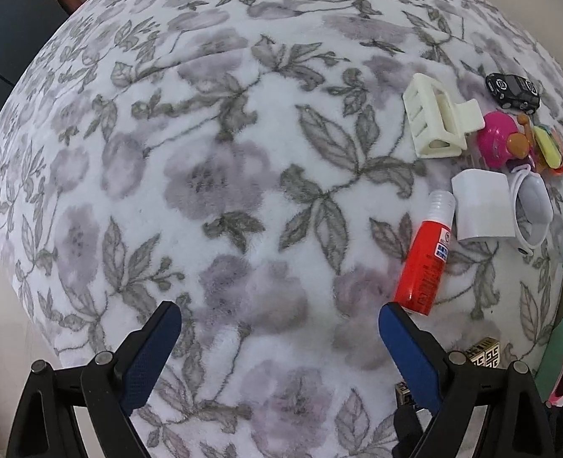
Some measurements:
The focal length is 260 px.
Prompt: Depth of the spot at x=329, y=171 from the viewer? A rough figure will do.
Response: ~15 centimeters.

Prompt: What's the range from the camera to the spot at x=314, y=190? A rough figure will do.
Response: ~15 centimeters.

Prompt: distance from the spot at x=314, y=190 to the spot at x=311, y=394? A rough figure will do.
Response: ~12 centimeters.

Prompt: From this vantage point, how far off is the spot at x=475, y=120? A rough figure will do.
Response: ~12 centimeters.

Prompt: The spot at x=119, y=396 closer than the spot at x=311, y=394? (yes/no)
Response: Yes.

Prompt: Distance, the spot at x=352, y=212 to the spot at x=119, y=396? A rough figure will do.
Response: ~14 centimeters.

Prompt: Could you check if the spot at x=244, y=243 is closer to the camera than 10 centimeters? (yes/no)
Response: No.

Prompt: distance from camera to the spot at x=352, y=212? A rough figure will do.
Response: ~15 centimeters.

